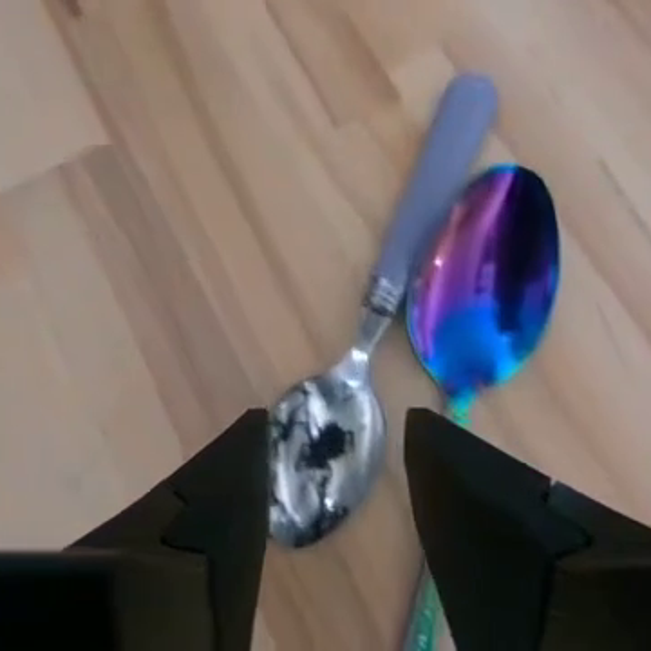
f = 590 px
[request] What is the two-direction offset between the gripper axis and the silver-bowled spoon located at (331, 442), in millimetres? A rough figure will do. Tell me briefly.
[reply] Move the gripper 1 mm right and 33 mm down.
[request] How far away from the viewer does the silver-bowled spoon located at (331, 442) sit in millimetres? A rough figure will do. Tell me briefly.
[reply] 167 mm.
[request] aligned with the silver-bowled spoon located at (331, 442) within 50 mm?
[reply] Yes
